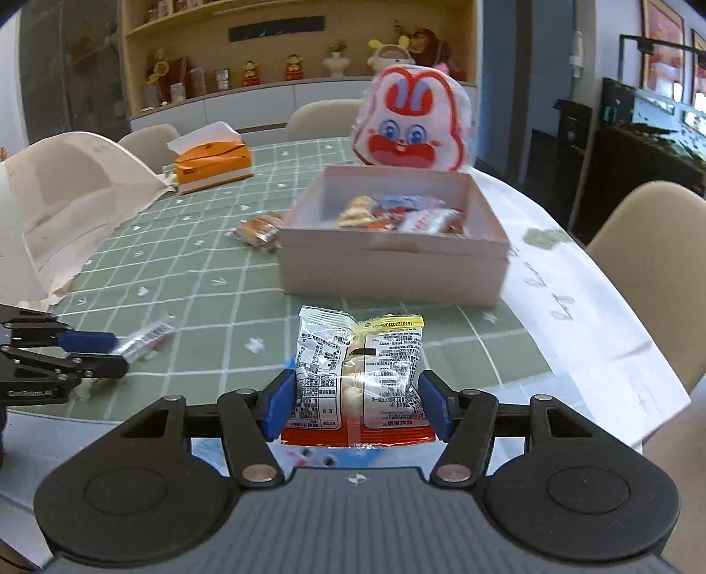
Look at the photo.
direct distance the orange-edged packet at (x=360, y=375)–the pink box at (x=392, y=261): 15.8 centimetres
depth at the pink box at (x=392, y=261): 27.2 centimetres
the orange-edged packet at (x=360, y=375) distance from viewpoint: 12.9 centimetres
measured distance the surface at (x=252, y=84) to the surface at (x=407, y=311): 159.3 centimetres
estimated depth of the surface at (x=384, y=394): 12.5 centimetres
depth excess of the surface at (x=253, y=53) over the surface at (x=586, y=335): 101.9 centimetres
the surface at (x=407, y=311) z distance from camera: 28.2 centimetres
